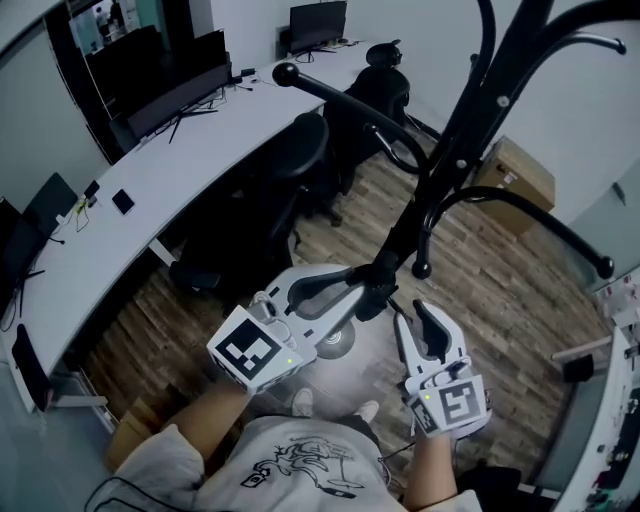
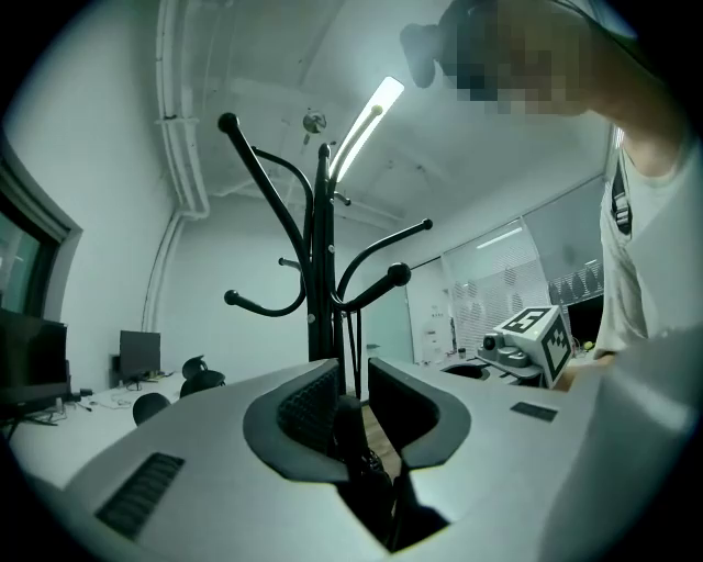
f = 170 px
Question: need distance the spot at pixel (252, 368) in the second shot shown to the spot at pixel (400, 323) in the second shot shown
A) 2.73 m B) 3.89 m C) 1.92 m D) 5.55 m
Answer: A

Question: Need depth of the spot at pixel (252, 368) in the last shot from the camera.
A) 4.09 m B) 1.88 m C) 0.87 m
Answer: B

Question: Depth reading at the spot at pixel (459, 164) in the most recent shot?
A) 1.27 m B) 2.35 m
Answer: B

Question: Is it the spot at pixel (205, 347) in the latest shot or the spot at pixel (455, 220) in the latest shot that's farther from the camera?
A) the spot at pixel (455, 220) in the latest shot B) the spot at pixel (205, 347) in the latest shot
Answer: A

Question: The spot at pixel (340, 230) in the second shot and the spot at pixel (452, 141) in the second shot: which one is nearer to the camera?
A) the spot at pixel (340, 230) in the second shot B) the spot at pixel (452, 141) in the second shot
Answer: B

